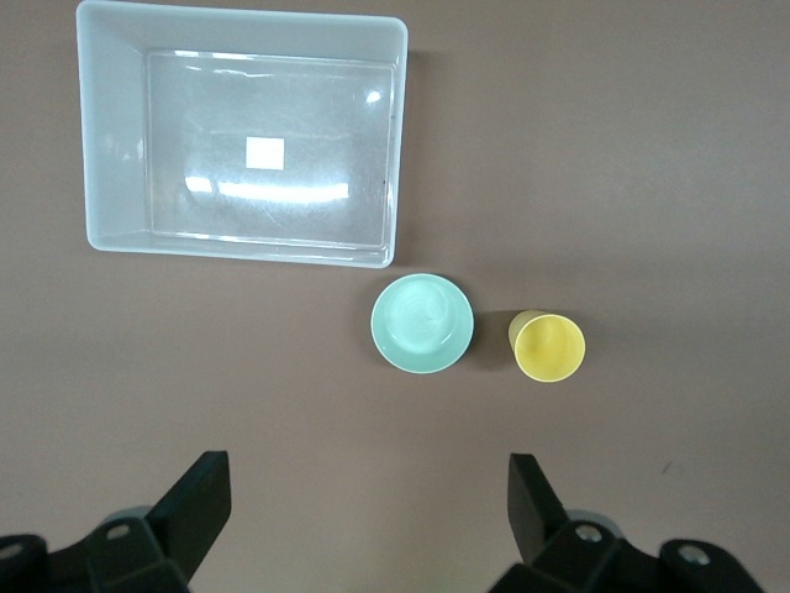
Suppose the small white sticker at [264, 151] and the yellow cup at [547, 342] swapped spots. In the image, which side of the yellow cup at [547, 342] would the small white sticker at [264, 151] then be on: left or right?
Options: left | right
right
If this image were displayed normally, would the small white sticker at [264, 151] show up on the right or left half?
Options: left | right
left
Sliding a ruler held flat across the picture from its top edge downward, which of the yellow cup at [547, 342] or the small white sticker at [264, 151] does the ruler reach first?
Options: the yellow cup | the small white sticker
the small white sticker
